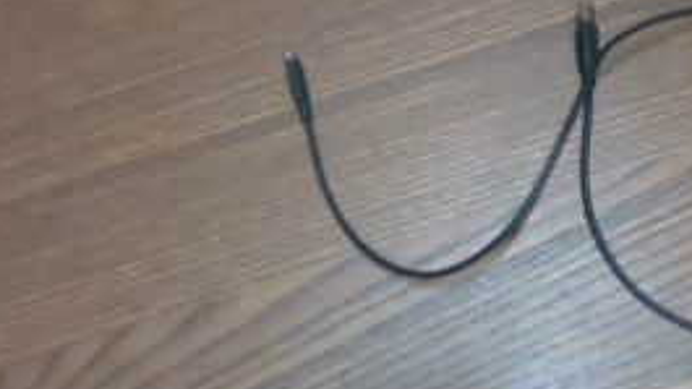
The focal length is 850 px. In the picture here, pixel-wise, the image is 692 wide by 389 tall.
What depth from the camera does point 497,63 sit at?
0.498 metres

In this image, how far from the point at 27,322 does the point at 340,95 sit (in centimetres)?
21.2

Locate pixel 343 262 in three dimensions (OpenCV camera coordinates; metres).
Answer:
(0.000, 0.038, 0.478)

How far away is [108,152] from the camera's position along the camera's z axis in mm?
519

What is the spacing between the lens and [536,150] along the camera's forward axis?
47.9 cm

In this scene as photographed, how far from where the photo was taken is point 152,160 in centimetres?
51.4

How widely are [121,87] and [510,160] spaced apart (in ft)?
0.745

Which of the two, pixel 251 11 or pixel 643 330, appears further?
pixel 251 11

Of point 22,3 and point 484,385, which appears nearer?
point 484,385

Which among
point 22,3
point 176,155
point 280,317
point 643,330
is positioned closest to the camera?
point 643,330

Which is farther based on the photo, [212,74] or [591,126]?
[212,74]

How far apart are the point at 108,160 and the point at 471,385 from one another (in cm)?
24.1

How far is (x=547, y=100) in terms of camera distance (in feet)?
1.598

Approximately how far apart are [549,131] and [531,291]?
0.307ft

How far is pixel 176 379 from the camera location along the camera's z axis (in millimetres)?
474

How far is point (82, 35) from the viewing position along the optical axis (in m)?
0.543

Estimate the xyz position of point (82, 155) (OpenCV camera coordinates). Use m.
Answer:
(-0.144, -0.020, 0.521)

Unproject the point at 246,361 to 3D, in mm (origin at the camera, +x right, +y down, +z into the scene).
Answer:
(-52, 91, 471)

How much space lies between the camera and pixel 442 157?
48.7 centimetres

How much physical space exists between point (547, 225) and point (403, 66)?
12.6 centimetres

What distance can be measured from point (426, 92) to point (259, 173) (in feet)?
0.346

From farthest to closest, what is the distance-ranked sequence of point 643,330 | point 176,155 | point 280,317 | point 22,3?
point 22,3, point 176,155, point 280,317, point 643,330

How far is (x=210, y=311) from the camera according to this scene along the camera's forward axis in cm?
48.3
